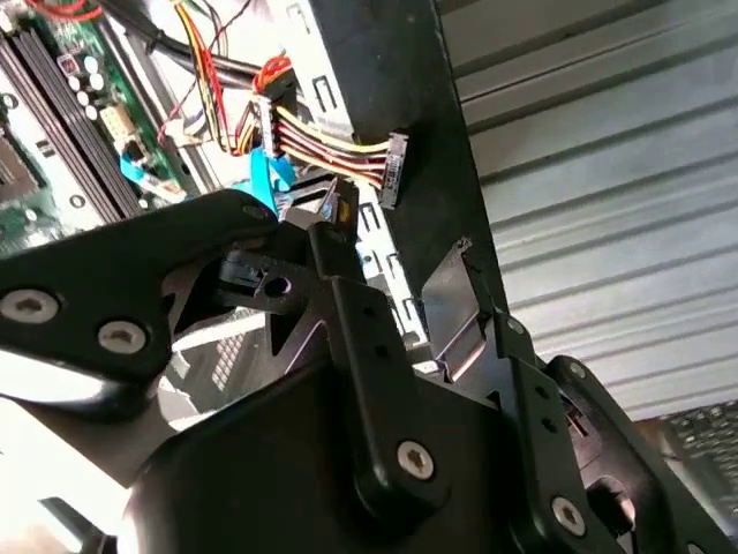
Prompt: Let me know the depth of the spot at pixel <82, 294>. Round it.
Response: 7cm

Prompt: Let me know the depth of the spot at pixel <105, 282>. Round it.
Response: 7cm

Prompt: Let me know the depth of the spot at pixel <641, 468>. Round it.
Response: 9cm

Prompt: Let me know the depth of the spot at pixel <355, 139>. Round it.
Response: 16cm

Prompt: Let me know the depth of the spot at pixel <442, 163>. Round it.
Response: 16cm

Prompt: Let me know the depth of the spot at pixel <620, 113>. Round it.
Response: 32cm

